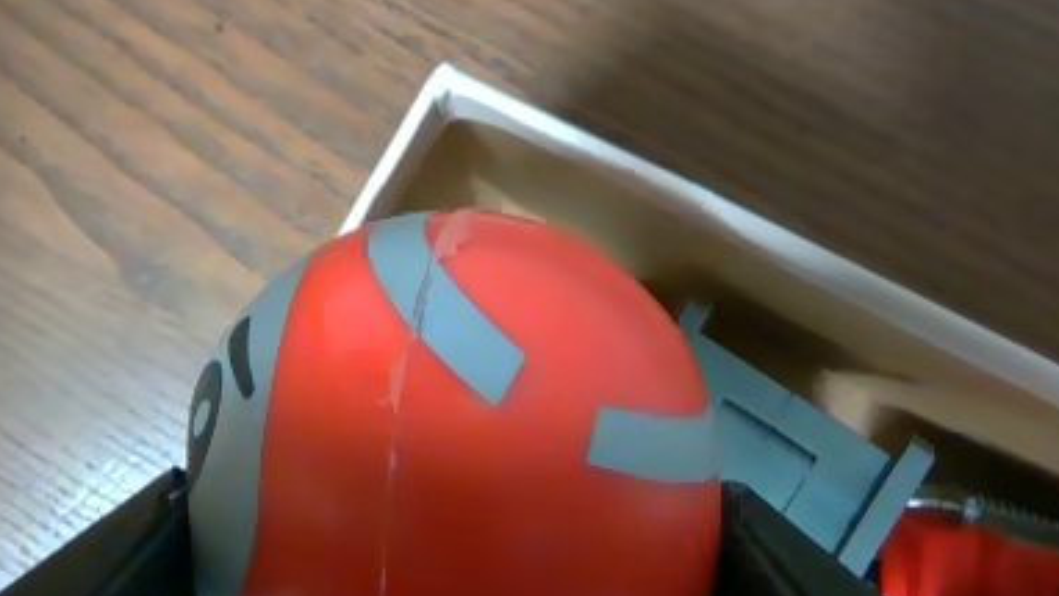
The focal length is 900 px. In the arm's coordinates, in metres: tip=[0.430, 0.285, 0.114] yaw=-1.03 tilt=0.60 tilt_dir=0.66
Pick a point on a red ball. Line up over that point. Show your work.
Red ball: pixel (453, 505)
Where the gripper would land: (447, 551)
Offset right in the image ≈ 0.002 m
Offset up in the image ≈ 0.008 m
Image right, in the arm's axes = (cos(yaw), sin(yaw)) = (cos(-1.03), sin(-1.03)) = (0.515, -0.857)
Image up, in the arm's axes = (-sin(yaw), cos(yaw)) = (0.857, 0.515)
Move = offset right · image right + offset up · image up = 0.002 · (0.515, -0.857) + 0.008 · (0.857, 0.515) = (0.008, 0.002) m
Target = tip + move = (0.430, 0.285) + (0.008, 0.002) = (0.438, 0.287) m
Length of the move = √(0.008² + 0.002²) = 0.008 m
Lined up before moving (within 0.02 m)? 0.008 < 0.02, so yes
